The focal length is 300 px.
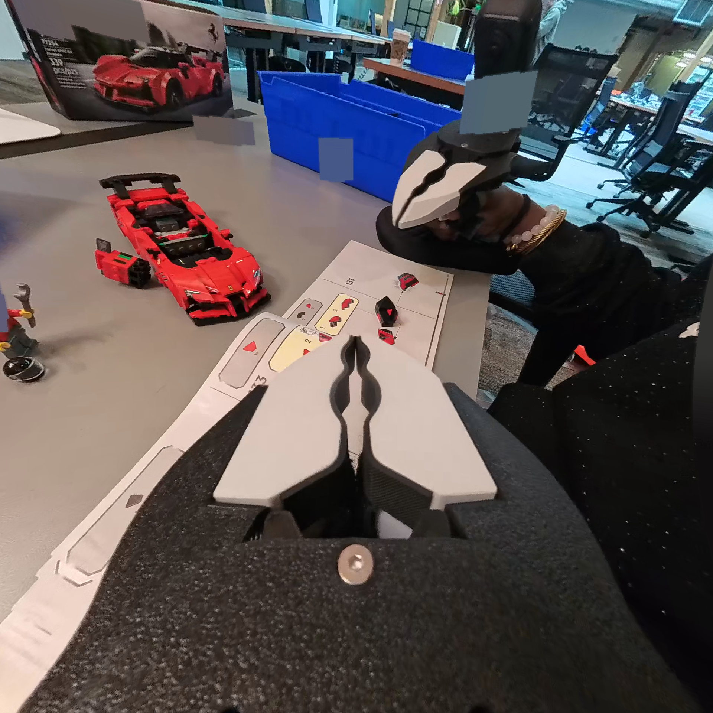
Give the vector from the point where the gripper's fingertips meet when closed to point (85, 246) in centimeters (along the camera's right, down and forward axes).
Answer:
(-23.8, -8.8, 11.9)

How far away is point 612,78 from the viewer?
14.331 ft

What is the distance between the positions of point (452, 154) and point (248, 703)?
0.354 metres

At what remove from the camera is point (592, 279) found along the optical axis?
324mm

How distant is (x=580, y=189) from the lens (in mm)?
3546

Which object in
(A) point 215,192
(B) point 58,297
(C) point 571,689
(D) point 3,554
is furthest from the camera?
(A) point 215,192

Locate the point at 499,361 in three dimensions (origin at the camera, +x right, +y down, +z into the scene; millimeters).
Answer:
(635, 24, 1327)

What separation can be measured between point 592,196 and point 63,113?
4536mm

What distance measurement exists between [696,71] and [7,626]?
7.652 metres

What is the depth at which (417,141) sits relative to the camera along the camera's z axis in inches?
15.05

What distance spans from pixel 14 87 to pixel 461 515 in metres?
4.495

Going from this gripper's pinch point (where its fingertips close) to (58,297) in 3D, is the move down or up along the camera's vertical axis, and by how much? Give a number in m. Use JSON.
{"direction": "up", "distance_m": 0.035}

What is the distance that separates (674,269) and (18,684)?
11.539ft

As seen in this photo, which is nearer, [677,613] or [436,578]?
[436,578]

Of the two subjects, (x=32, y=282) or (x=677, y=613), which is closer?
(x=677, y=613)

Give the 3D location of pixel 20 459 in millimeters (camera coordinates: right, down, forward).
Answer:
(-164, 50, 146)

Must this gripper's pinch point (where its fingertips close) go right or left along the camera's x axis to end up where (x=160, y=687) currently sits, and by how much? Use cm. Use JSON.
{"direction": "left", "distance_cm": 2.5}

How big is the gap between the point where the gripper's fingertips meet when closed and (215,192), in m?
0.354

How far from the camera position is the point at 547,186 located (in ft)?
11.156

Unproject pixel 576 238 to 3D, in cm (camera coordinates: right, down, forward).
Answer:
(23.8, -12.7, 32.3)

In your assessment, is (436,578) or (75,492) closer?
(436,578)

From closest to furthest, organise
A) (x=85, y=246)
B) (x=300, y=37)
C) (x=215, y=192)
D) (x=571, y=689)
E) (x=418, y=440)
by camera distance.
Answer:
(x=571, y=689) → (x=418, y=440) → (x=85, y=246) → (x=215, y=192) → (x=300, y=37)

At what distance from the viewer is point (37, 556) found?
0.406 ft

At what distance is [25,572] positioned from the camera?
0.393 ft

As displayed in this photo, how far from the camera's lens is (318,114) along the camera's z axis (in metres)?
0.428

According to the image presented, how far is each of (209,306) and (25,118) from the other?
50.4 centimetres

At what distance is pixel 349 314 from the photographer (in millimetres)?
262
